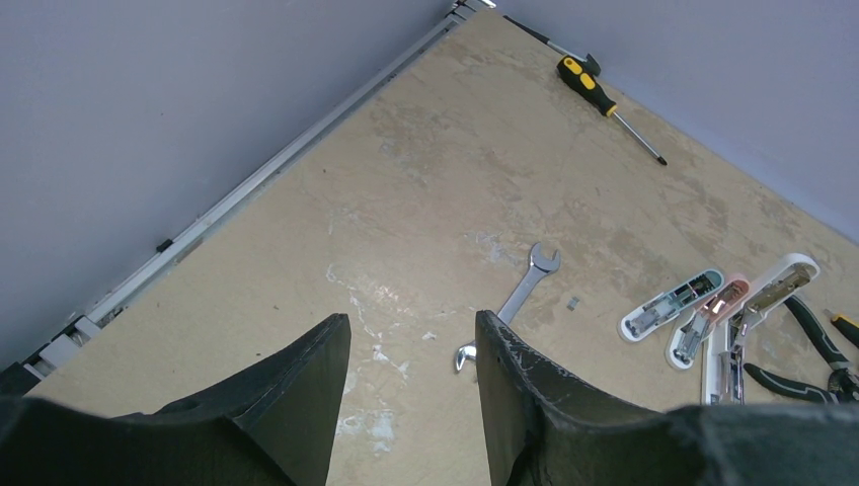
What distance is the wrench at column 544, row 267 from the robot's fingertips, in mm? 330 millimetres
